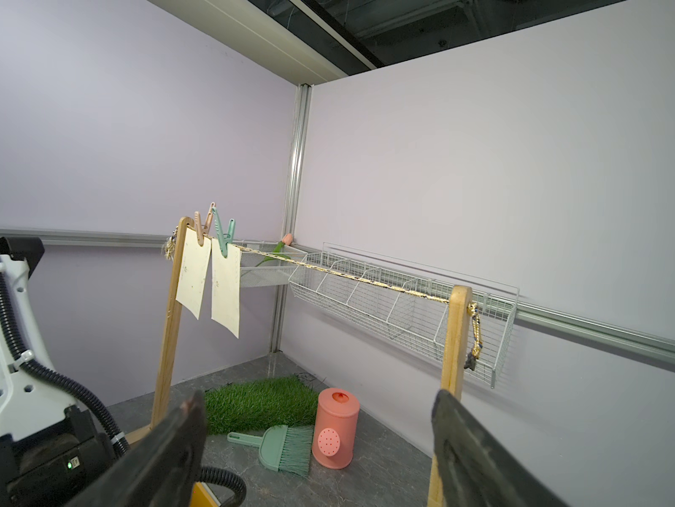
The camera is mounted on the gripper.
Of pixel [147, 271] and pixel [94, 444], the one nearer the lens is pixel [94, 444].
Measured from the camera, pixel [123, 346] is 71 cm away.
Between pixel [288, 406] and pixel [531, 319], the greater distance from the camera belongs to pixel [288, 406].
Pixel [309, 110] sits 104 cm from the camera.
